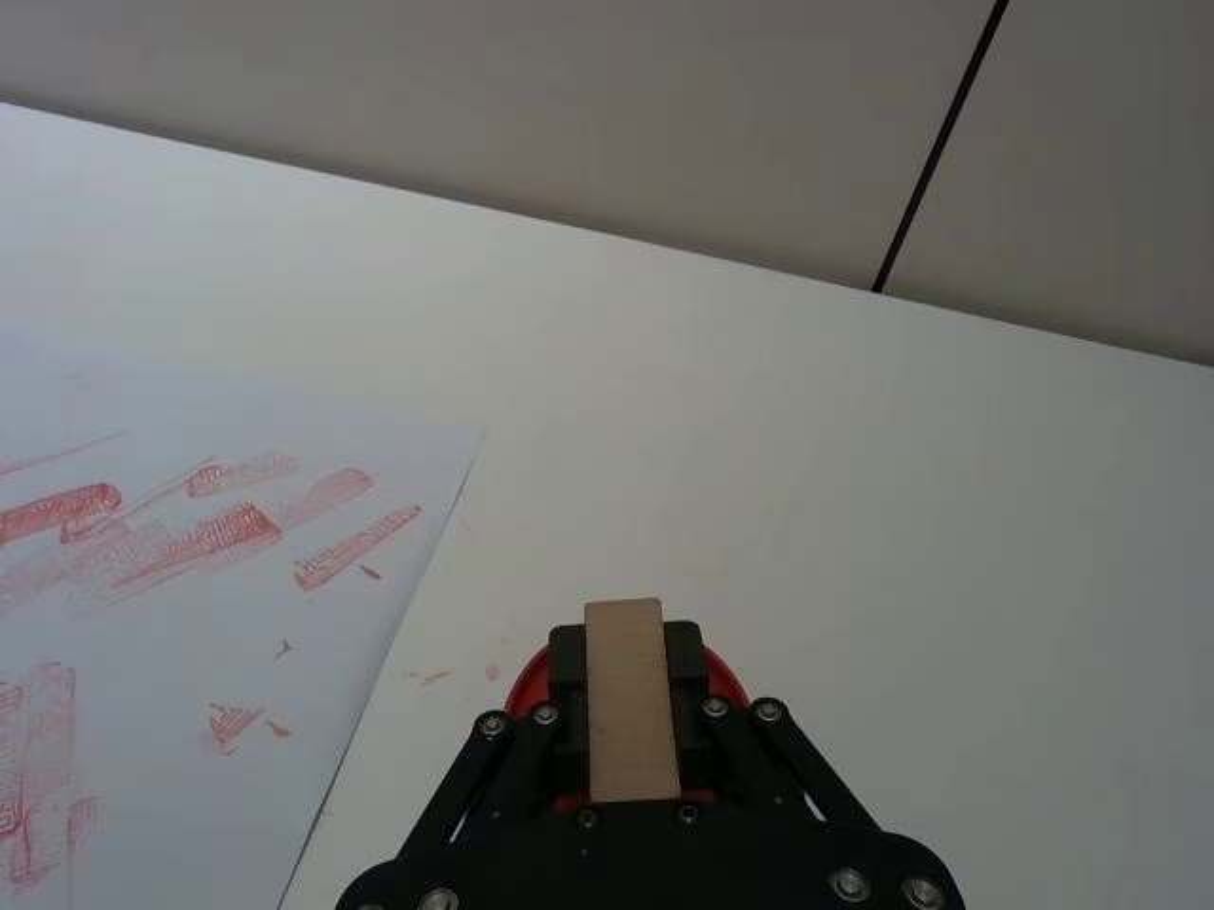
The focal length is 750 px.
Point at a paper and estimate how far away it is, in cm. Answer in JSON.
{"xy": [217, 541], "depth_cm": 22.1}
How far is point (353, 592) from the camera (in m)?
0.215
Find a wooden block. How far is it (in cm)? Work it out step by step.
Location: (634, 757)
Opposite edges: (589, 701), (669, 699)
Span in pixels = √((669 - 589)² + (701 - 699)²) = 80 px
Physical span ≈ 1.6 cm
Depth = focal length · physical span / span in pixels = 750 · 1.6 / 80 = 15.0 cm
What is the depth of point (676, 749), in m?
0.141
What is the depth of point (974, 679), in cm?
21.8
